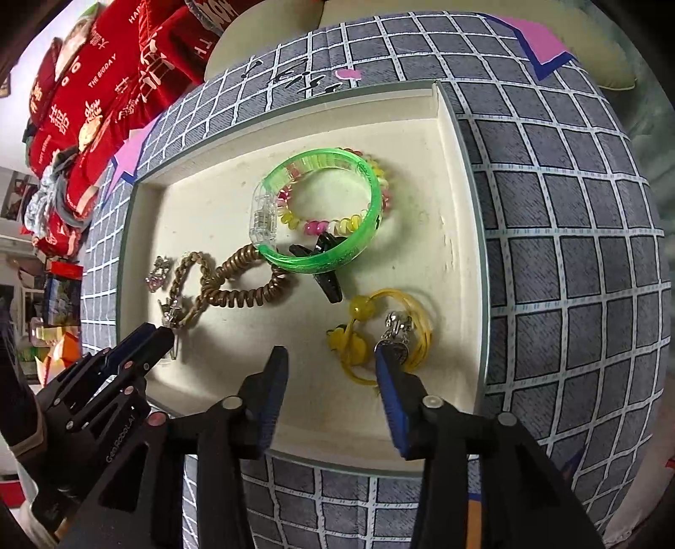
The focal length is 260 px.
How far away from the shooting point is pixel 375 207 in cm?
12.0

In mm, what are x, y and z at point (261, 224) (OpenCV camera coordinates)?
(-38, -36, 138)

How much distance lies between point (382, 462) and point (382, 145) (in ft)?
0.596

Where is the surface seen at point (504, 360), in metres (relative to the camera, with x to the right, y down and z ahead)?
(0.095, 0.039, 0.115)

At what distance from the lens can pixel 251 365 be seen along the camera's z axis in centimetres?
16.3

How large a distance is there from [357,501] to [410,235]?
17.6 centimetres

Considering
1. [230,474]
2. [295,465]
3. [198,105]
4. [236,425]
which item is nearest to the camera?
[230,474]

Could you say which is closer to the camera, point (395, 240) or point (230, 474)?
point (230, 474)

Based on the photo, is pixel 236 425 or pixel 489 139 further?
pixel 489 139

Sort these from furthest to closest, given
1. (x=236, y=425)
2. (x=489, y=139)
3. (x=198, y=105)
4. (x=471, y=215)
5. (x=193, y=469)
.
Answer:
(x=198, y=105), (x=193, y=469), (x=489, y=139), (x=471, y=215), (x=236, y=425)

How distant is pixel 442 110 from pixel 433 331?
12.7 centimetres

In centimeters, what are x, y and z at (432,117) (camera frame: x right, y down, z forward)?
(6.6, -11.2, 13.4)

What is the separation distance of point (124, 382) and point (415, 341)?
0.563ft

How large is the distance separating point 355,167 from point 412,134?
48mm

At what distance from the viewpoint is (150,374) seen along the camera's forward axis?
0.676 ft

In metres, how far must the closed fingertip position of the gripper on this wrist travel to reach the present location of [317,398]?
0.036

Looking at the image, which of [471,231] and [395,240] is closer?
[471,231]

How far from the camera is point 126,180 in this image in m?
0.277

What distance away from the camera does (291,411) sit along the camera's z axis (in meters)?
0.152

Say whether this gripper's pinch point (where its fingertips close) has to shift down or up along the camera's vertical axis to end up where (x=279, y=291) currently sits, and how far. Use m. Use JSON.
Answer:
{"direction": "up", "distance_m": 0.035}

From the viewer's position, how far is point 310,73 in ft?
0.568

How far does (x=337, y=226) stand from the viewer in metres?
0.144

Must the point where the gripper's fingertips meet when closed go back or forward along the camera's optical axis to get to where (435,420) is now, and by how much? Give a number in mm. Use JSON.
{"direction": "back", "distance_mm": 62}

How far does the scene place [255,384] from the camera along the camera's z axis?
88 mm

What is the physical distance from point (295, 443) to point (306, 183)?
0.525ft

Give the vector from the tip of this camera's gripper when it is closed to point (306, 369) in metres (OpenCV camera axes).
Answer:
(-0.016, 0.012, 0.021)

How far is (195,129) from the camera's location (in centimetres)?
21.7
